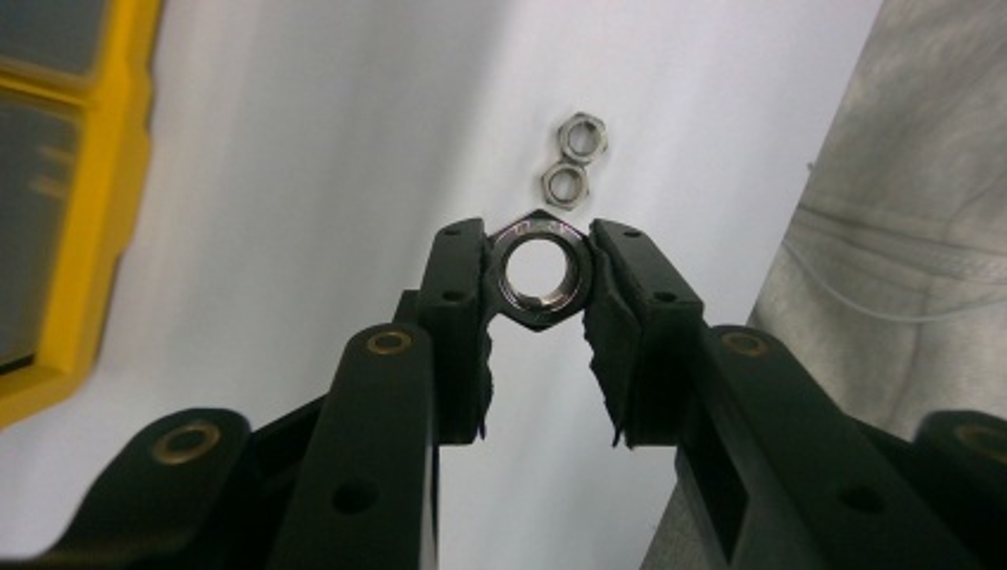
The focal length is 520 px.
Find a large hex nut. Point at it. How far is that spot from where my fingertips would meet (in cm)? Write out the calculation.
Where the fingertips would meet: pixel (549, 294), depth ≈ 11.2 cm
Large hex nut: pixel (535, 312), depth ≈ 9.6 cm
Ahead = object depth - fingertip depth = 9.6 - 11.2 = -1.6 cm
Right of the fingertips ≈ -0.4 cm
Down from the fingertips ≈ 0.3 cm
Distance = sqrt(ahead^2 + right^2 + down^2) = sqrt((-1.6)^2 + (-0.4)^2 + 0.3^2) = 1.7 cm
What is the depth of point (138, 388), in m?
0.262
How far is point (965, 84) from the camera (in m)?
0.230
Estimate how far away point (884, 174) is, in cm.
24.7
